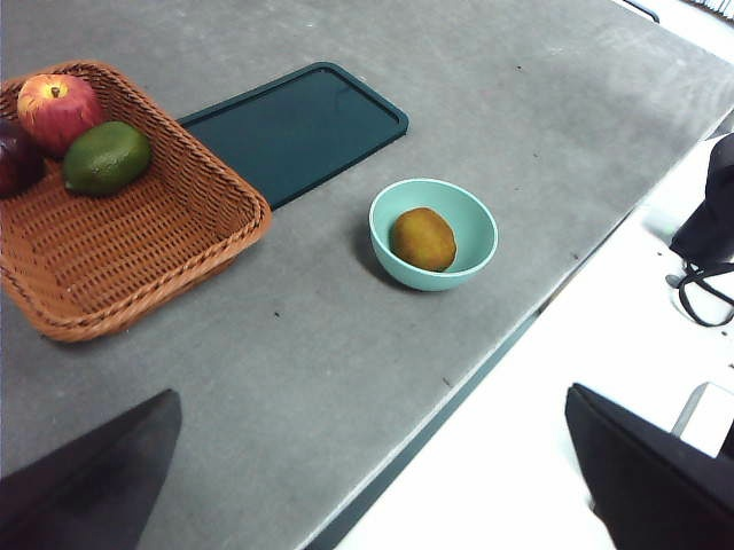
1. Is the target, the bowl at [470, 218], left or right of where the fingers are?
right
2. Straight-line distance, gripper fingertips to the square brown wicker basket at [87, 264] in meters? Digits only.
0.407
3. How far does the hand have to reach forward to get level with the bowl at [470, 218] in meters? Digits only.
0.392
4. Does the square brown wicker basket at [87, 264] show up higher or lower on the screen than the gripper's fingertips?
higher
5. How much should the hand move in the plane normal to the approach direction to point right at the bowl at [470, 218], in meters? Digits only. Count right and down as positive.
[0.092, 0.055]
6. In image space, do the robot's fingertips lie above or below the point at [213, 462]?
above
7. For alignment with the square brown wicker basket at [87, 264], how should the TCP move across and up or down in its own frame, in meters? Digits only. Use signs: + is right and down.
[-0.246, 0.076]
